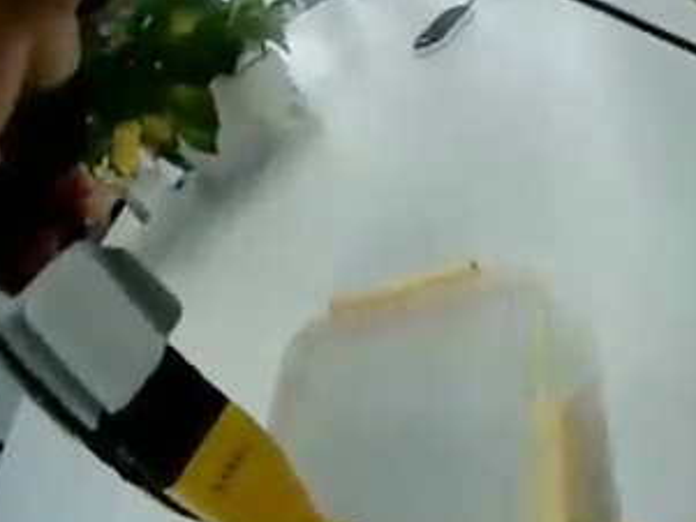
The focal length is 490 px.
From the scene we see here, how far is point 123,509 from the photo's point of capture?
345 mm

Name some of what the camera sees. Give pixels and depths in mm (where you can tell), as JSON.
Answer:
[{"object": "clear plastic food container", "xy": [435, 453]}, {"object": "yellow latch", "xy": [408, 287]}, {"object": "black cable", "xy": [667, 38]}, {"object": "potted plant", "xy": [181, 38], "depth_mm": 508}]

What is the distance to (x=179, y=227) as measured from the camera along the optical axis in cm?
69.4

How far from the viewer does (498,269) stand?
26.2 cm

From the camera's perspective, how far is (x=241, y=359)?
1.185 ft

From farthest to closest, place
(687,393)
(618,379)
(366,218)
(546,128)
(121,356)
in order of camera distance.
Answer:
(366,218) → (546,128) → (618,379) → (687,393) → (121,356)

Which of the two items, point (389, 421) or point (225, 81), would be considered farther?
point (225, 81)

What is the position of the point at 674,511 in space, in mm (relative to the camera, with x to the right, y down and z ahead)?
(112, 90, 128)

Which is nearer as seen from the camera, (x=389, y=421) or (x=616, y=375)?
(x=616, y=375)

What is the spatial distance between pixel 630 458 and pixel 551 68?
34.6 centimetres

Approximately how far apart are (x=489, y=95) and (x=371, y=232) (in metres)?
0.17

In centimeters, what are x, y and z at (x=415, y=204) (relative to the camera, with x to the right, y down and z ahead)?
(4.8, -4.1, 35.4)

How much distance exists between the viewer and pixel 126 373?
92 mm

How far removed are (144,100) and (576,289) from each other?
510mm

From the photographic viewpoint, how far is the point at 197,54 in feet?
1.73

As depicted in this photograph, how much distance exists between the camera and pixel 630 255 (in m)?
0.21

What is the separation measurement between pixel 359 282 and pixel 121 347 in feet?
0.81

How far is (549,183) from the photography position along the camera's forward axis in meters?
0.28
